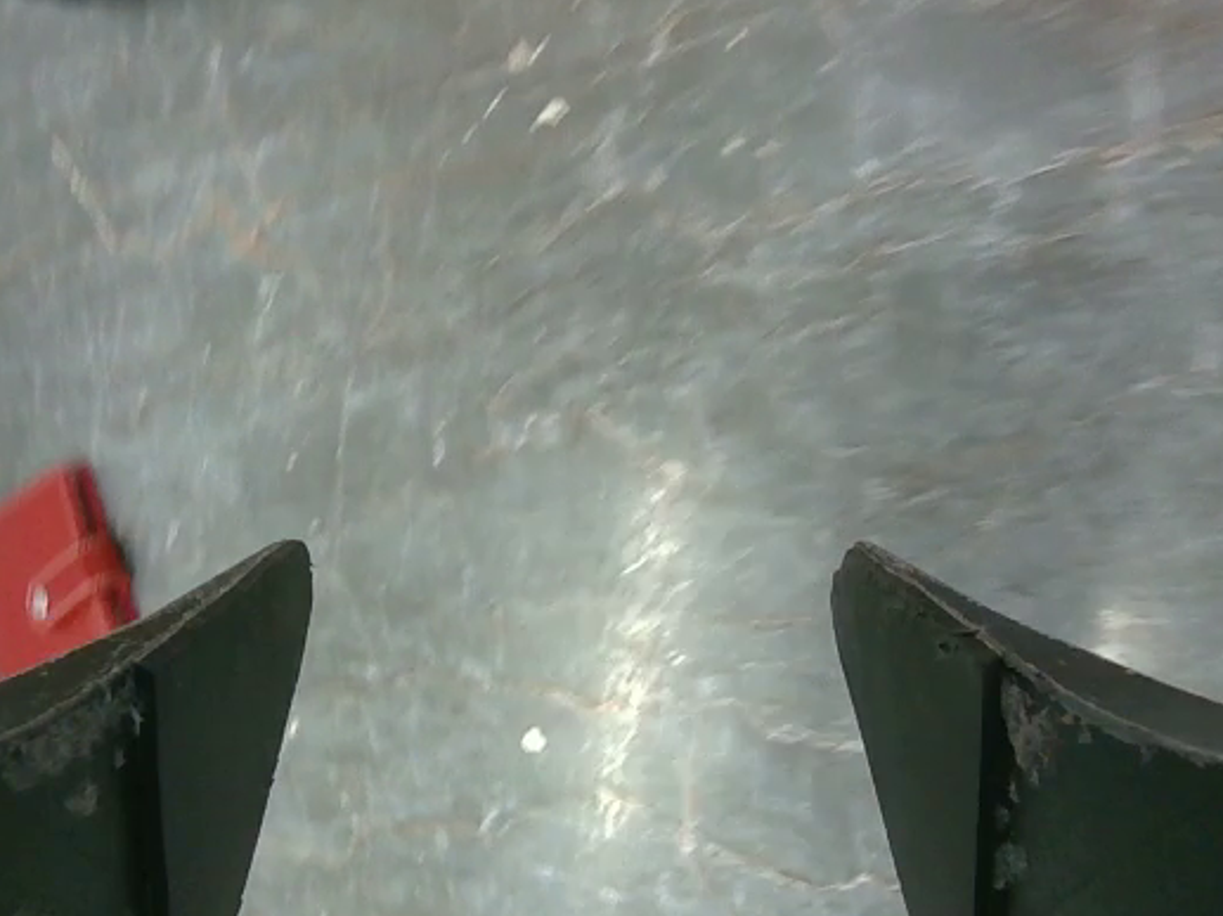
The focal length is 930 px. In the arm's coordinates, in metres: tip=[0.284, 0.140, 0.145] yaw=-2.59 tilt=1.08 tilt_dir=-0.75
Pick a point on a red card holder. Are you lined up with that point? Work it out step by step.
Red card holder: pixel (46, 569)
Going straight down, the gripper lands at: (769, 565)
Error right in the picture: about -0.293 m
Error up in the picture: about 0.002 m
Picture right, in the arm's axes = (cos(yaw), sin(yaw)) = (cos(-2.59), sin(-2.59)) = (-0.852, -0.524)
Picture up, in the arm's axes = (-sin(yaw), cos(yaw)) = (0.524, -0.852)
Move = error right * picture right + error up * picture up = -0.293 * (-0.852, -0.524) + 0.002 * (0.524, -0.852) = (0.251, 0.152) m
Target = tip + move = (0.284, 0.140) + (0.251, 0.152) = (0.535, 0.292) m
Length of the move = sqrt(0.251^2 + 0.152^2) = 0.293 m
Lined up (within 0.02 m)? 0.293 >= 0.02, so no
